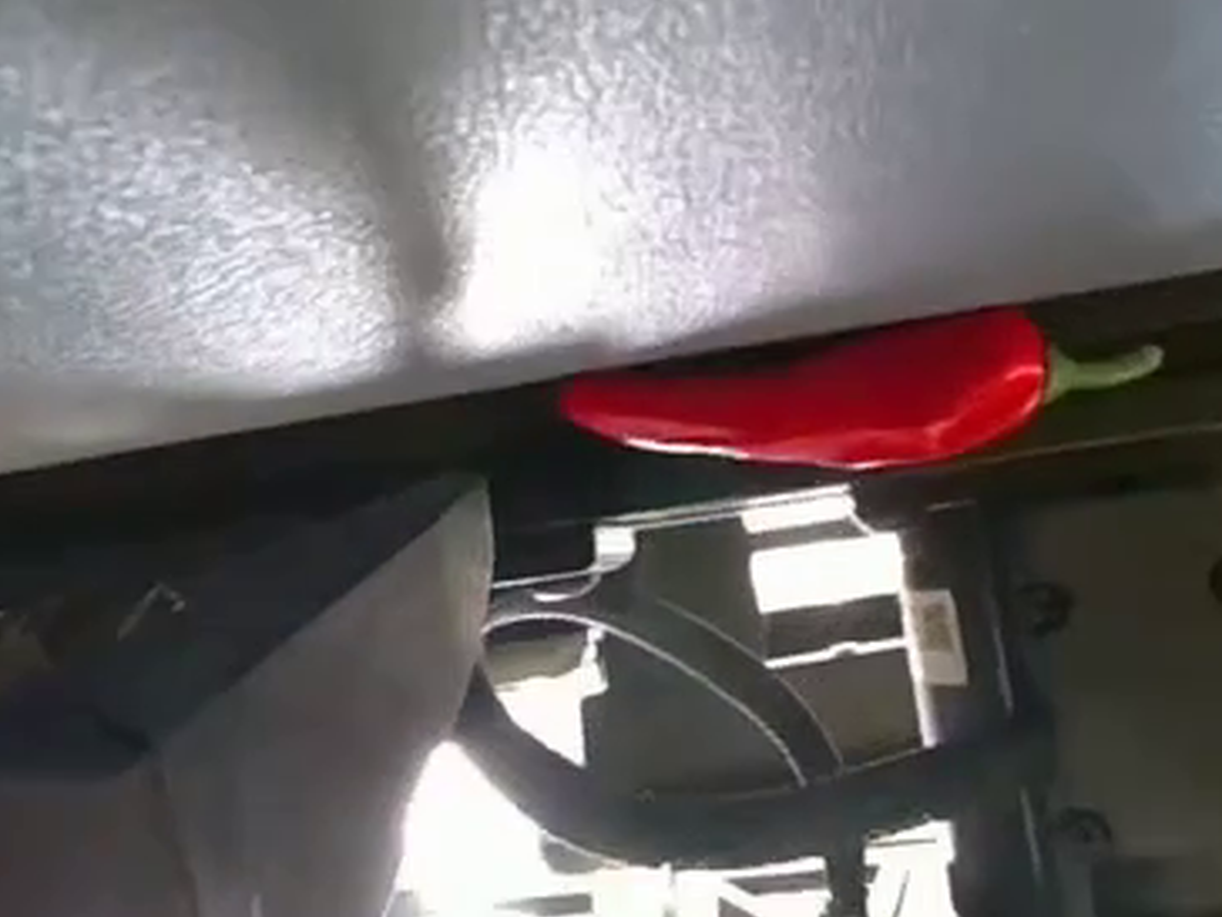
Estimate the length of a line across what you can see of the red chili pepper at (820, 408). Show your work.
Actual span ≈ 6.4 cm
Endpoints: (616, 443), (1162, 352)
Span in pixels = sqrt((1162 - 616)^2 + (443 - 352)^2) = 554 px
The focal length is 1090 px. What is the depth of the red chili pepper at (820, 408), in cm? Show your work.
Depth = focal length * actual span / span in pixels = 1090 * 6.4 / 554 = 12.6 cm
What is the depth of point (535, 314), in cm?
9.4
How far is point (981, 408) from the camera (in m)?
0.118
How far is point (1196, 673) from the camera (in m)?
0.122
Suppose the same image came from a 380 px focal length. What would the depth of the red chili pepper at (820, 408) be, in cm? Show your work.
Depth = focal length * actual span / span in pixels = 380 * 6.4 / 554 = 4.4 cm
